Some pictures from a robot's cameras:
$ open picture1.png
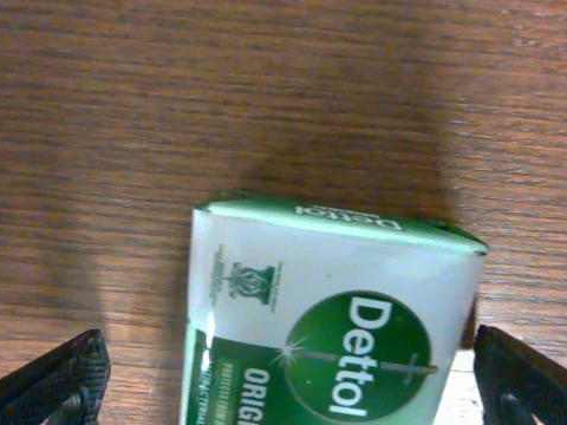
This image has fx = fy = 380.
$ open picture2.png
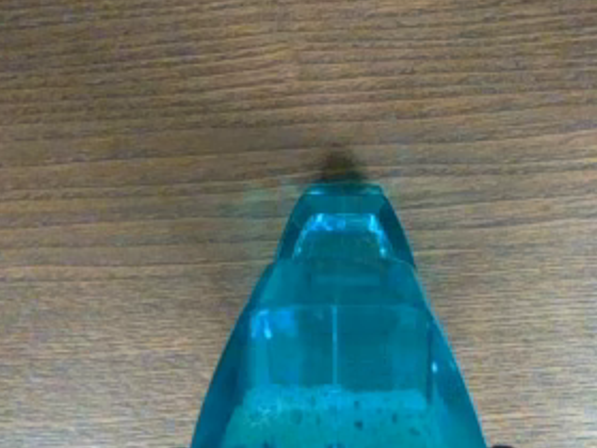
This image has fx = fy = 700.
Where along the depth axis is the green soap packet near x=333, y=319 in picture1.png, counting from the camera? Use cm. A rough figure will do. 7 centimeters
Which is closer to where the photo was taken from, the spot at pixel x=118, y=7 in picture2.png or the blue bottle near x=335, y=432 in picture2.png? The blue bottle near x=335, y=432 in picture2.png
